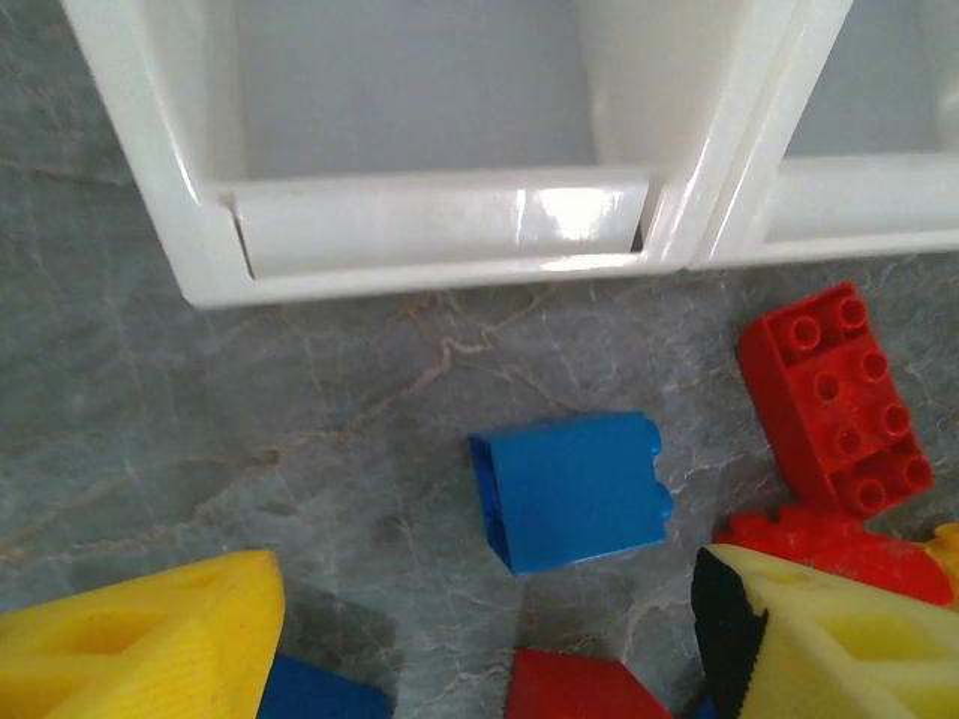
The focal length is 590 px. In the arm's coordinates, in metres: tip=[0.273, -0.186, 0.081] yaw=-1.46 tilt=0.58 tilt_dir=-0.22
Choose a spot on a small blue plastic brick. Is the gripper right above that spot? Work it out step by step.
Small blue plastic brick: pixel (571, 493)
Where the gripper would land: (428, 510)
Gap right in the image ≈ 0.030 m
Gap up in the image ≈ 0.008 m
Image right, in the arm's axes = (cos(yaw), sin(yaw)) = (cos(-1.46), sin(-1.46)) = (0.111, -0.994)
Image up, in the arm's axes = (-sin(yaw), cos(yaw)) = (0.994, 0.111)
Move = gap right × image right + gap up × image up = 0.030 × (0.111, -0.994) + 0.008 × (0.994, 0.111) = (0.011, -0.029) m
Goal = tip + move = (0.273, -0.186) + (0.011, -0.029) = (0.284, -0.215) m
Length of the move = √(0.011² + (-0.029)²) = 0.031 m
Lined up (within 0.02 m)? 0.031 ≥ 0.02, so no
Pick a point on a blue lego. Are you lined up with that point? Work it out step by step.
Blue lego: pixel (301, 689)
Where the gripper would land: (428, 510)
Gap right in the image ≈ -0.033 m
Gap up in the image ≈ -0.040 m
Image right, in the arm's axes = (cos(yaw), sin(yaw)) = (cos(-1.46), sin(-1.46)) = (0.111, -0.994)
Image up, in the arm's axes = (-sin(yaw), cos(yaw)) = (0.994, 0.111)
Move = gap right × image right + gap up × image up = -0.033 × (0.111, -0.994) + (-0.040) × (0.994, 0.111) = (-0.043, 0.028) m
Goal = tip + move = (0.273, -0.186) + (-0.043, 0.028) = (0.230, -0.158) m
Length of the move = √((-0.043)² + 0.028²) = 0.051 m
Lined up (within 0.02 m)? 0.051 ≥ 0.02, so no
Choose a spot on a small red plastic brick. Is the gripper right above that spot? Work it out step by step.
Small red plastic brick: pixel (833, 415)
Where the gripper would land: (428, 510)
Gap right in the image ≈ 0.110 m
Gap up in the image ≈ 0.025 m
Image right, in the arm's axes = (cos(yaw), sin(yaw)) = (cos(-1.46), sin(-1.46)) = (0.111, -0.994)
Image up, in the arm's axes = (-sin(yaw), cos(yaw)) = (0.994, 0.111)
Move = gap right × image right + gap up × image up = 0.110 × (0.111, -0.994) + 0.025 × (0.994, 0.111) = (0.037, -0.107) m
Goal = tip + move = (0.273, -0.186) + (0.037, -0.107) = (0.310, -0.293) m
Length of the move = √(0.037² + (-0.107)²) = 0.113 m
Lined up (within 0.02 m)? 0.113 ≥ 0.02, so no
